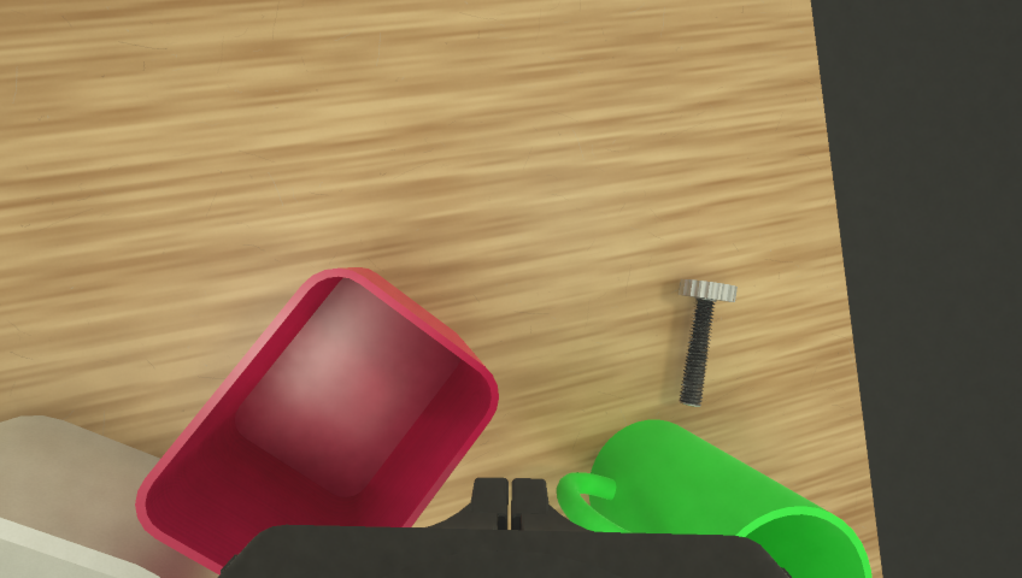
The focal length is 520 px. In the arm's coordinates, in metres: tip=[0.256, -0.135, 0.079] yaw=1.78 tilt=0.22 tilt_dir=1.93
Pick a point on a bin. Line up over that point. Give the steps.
Bin: at (323, 423)
Spot straight below the gripper: (461, 397)
Gap right in the image ≈ -0.066 m
Gap up in the image ≈ -0.009 m
Image right, in the arm's axes = (cos(yaw), sin(yaw)) = (cos(1.78), sin(1.78)) = (-0.208, 0.978)
Image up, in the arm's axes = (-sin(yaw), cos(yaw)) = (-0.978, -0.208)
Move = gap right * image right + gap up * image up = -0.066 * (-0.208, 0.978) + (-0.009) * (-0.978, -0.208) = (0.023, -0.063) m
New position = tip + move = (0.256, -0.135) + (0.023, -0.063) = (0.279, -0.198) m
Distance to move = sqrt(0.023^2 + (-0.063)^2) = 0.067 m
Lined up to begin with (within 0.02 m)? 0.067 >= 0.02, so no
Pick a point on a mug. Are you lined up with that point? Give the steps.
Mug: at (706, 500)
Spot straight below the gripper: (461, 397)
Gap right in the image ≈ 0.085 m
Gap up in the image ≈ -0.022 m
Image right, in the arm's axes = (cos(yaw), sin(yaw)) = (cos(1.78), sin(1.78)) = (-0.208, 0.978)
Image up, in the arm's axes = (-sin(yaw), cos(yaw)) = (-0.978, -0.208)
Move = gap right * image right + gap up * image up = 0.085 * (-0.208, 0.978) + (-0.022) * (-0.978, -0.208) = (0.004, 0.088) m
New position = tip + move = (0.256, -0.135) + (0.004, 0.088) = (0.260, -0.047) m
Distance to move = sqrt(0.004^2 + 0.088^2) = 0.088 m
Lined up (within 0.02 m)? 0.088 >= 0.02, so no
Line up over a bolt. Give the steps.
Bolt: at (700, 334)
Spot straight below the gripper: (461, 397)
Gap right in the image ≈ 0.123 m
Gap up in the image ≈ 0.034 m
Image right, in the arm's axes = (cos(yaw), sin(yaw)) = (cos(1.78), sin(1.78)) = (-0.208, 0.978)
Image up, in the arm's axes = (-sin(yaw), cos(yaw)) = (-0.978, -0.208)
Move = gap right * image right + gap up * image up = 0.123 * (-0.208, 0.978) + 0.034 * (-0.978, -0.208) = (-0.059, 0.113) m
New position = tip + move = (0.256, -0.135) + (-0.059, 0.113) = (0.197, -0.022) m
Distance to move = sqrt((-0.059)^2 + 0.113^2) = 0.127 m
Lined up to begin with (within 0.02 m)? 0.127 >= 0.02, so no
